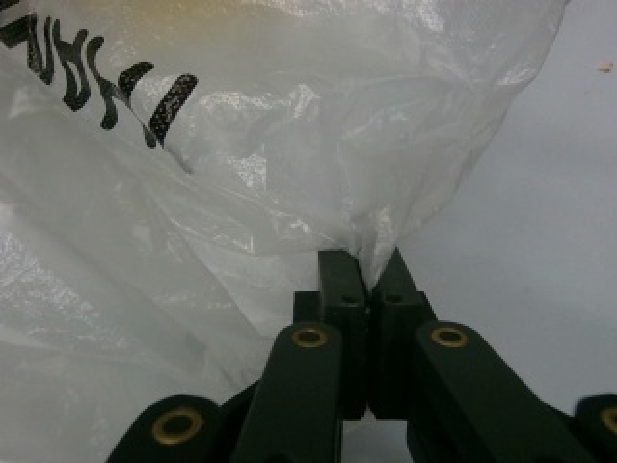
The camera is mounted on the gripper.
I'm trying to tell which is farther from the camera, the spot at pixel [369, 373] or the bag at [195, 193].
My answer is the bag at [195, 193].
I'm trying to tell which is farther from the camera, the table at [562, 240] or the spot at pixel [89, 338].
My answer is the table at [562, 240].
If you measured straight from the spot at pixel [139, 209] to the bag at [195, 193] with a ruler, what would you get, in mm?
Straight line: 18 mm.
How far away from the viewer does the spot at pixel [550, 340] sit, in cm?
Roughly 12 cm.
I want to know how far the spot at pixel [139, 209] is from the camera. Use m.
About 0.13 m.
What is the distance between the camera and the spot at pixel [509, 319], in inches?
I'd say 5 in.
